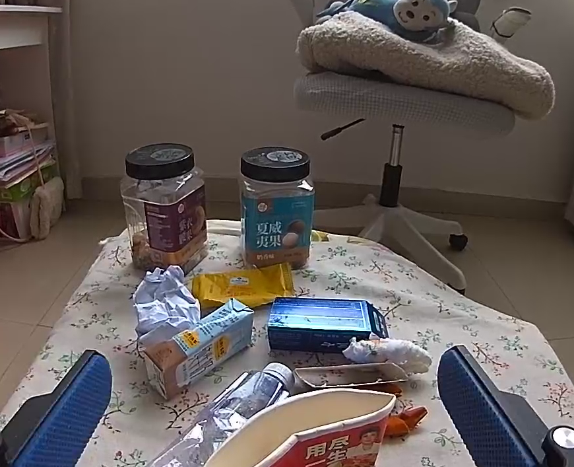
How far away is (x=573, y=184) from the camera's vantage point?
1344mm

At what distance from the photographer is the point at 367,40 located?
0.723 m

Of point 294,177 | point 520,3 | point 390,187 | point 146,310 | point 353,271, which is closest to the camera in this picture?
point 146,310

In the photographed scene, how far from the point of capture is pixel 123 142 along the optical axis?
4.513 feet

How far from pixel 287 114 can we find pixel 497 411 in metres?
1.366

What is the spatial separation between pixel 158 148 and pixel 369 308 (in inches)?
13.76

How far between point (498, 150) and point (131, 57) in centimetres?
139.7

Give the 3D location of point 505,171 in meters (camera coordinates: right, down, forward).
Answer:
(0.872, -0.250, 1.449)

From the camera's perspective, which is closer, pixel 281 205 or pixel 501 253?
pixel 281 205

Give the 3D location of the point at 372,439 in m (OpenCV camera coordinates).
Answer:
(0.063, 0.150, 0.267)

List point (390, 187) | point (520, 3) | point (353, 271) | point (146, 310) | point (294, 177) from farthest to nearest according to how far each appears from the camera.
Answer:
point (520, 3) → point (390, 187) → point (353, 271) → point (294, 177) → point (146, 310)

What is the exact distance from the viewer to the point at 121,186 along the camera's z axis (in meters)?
0.510

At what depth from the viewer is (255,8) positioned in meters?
1.196

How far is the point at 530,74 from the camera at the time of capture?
67.3 cm

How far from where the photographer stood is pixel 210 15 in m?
1.201

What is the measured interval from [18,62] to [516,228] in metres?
1.944

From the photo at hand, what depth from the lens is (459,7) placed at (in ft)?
3.176

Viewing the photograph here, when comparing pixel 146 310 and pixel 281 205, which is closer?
pixel 146 310

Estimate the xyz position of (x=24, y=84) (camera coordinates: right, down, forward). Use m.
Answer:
(-0.918, -0.531, 1.144)

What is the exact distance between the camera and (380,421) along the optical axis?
0.860 ft

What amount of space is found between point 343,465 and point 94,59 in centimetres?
143.8

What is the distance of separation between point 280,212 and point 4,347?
70.1 centimetres

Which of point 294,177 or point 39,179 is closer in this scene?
point 294,177
